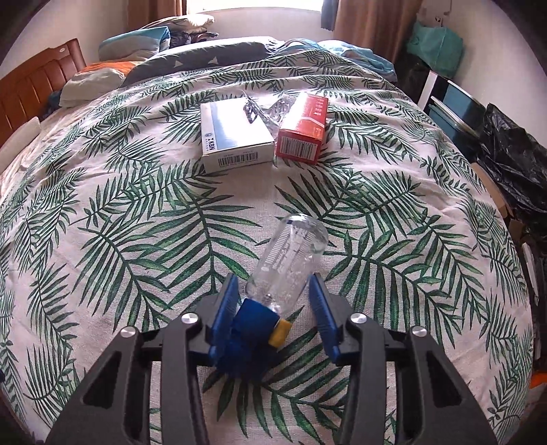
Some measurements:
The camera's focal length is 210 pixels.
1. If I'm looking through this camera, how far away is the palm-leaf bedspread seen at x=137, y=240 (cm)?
About 14 centimetres.
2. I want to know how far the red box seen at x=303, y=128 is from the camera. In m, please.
About 0.18 metres.
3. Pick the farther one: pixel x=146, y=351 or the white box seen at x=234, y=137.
The white box seen at x=234, y=137.
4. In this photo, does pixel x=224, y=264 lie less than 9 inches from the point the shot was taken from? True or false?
True.
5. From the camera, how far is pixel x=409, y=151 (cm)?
About 23 centimetres.
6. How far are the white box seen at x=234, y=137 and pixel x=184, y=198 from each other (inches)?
About 3 inches.
